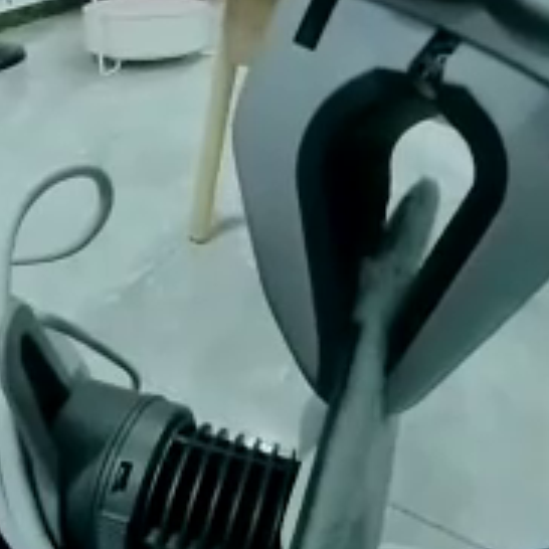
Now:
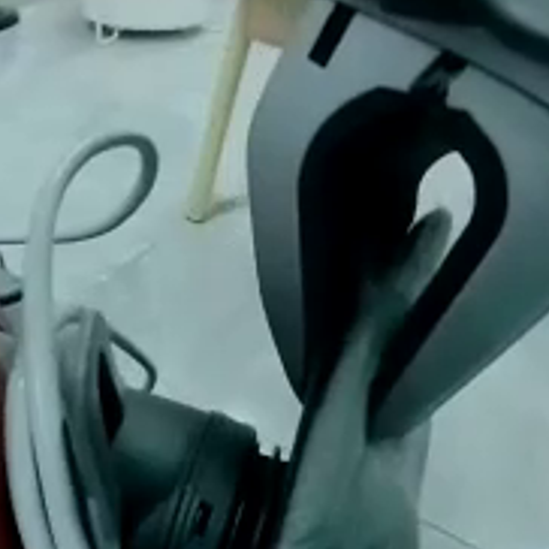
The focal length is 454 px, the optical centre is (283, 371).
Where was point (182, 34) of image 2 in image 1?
[182, 61]
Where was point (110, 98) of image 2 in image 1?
[114, 127]
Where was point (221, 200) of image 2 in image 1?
[222, 219]
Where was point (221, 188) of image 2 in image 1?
[221, 207]
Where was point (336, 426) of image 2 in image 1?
moved
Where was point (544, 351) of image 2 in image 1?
out of view
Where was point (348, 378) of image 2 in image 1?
moved
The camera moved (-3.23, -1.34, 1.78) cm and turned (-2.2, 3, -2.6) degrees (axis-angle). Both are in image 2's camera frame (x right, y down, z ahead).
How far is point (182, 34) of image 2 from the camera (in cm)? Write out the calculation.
Match in image 1: (182, 61)
Lens distortion: too large to triangulate
Depth: about 137.7 cm
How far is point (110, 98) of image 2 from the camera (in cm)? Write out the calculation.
Match in image 1: (114, 127)
Lens distortion: too large to triangulate
Depth: about 101.9 cm
